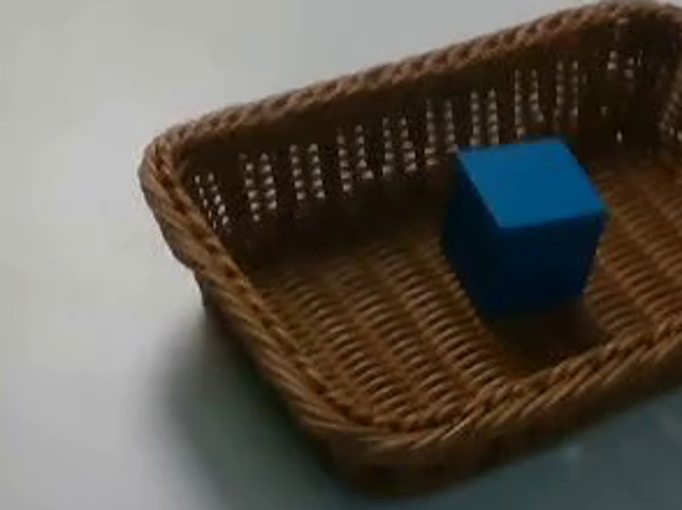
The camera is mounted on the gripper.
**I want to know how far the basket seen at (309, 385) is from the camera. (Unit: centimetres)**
49

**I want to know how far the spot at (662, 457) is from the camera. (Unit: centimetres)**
57

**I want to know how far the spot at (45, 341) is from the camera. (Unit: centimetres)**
59

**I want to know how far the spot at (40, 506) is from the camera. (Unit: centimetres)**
53

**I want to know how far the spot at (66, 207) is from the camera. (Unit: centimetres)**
65

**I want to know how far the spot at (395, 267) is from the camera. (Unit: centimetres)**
63

